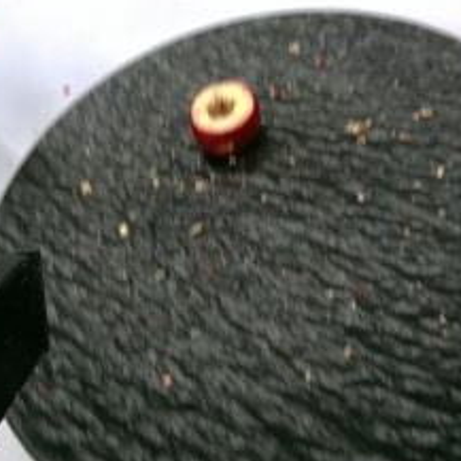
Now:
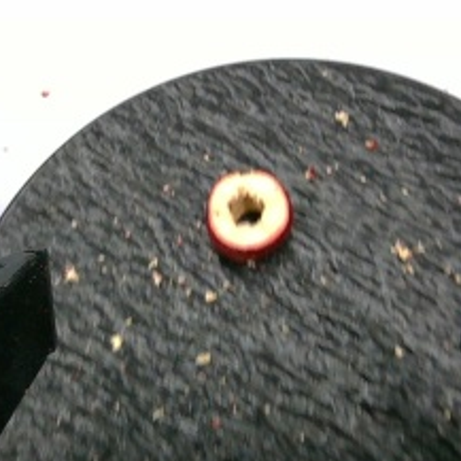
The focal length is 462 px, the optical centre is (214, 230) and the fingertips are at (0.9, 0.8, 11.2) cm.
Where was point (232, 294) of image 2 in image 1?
[217, 184]
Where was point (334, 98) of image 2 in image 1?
[287, 37]
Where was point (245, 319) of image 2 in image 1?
[229, 199]
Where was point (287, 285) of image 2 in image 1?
[263, 170]
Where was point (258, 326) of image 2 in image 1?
[240, 203]
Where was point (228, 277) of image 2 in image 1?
[213, 170]
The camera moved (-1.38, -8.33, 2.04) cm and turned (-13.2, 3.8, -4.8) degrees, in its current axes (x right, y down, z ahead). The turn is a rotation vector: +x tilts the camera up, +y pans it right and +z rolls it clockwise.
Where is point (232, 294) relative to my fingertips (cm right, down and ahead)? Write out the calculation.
Same point in image 1: (217, 184)
Lens distortion: small
Corrected for the turn = (217, 184) rotated by (13.2, -3.8, 4.8) degrees = (194, 71)
Parallax in y = 71 - 294 = -223 px
Pixels from centre = 71 - 230 = -159 px
Depth = (focal length * move down - pixels from centre * move ahead) / parallax = (462 * (-8.33) - (-159) * 2.04) / (-223) = (-3848.46 - (-324.36)) / (-223) = -3524.1 / (-223) = 15.8 cm
Right of the camera = (x - centre x) * depth / focal length = (232 - 214) * 15.8 / 462 = 0.6 cm
Down from the camera = (y - centre y) * depth / focal length = (294 - 230) * 15.8 / 462 = 2.2 cm
From the fingertips = (right, down, depth) - fingertips = (0.6, 2.2, 15.8) - (0.9, 0.8, 11.2) = (-0.3, 1.4, 4.6) cm
Between the fingers? no
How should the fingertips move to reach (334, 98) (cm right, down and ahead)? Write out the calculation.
Same point in image 1: (287, 37)
Lens distortion: small
Corrected for the turn = (287, 37) rotated by (13.2, -3.8, 4.8) degrees = (286, -94)
Parallax in y = -94 - 98 = -192 px
Pixels from centre = -94 - 230 = -324 px
Depth = (focal length * move down - pixels from centre * move ahead) / parallax = (462 * (-8.33) - (-324) * 2.04) / (-192) = (-3848.46 - (-660.96)) / (-192) = -3187.5 / (-192) = 16.6 cm
Right of the camera = (x - centre x) * depth / focal length = (334 - 214) * 16.6 / 462 = 4.3 cm
Down from the camera = (y - centre y) * depth / focal length = (98 - 230) * 16.6 / 462 = -4.7 cm
From the fingertips = (right, down, depth) - fingertips = (4.3, -4.7, 16.6) - (0.9, 0.8, 11.2) = (3.4, -5.5, 5.4) cm
Between the fingers? no
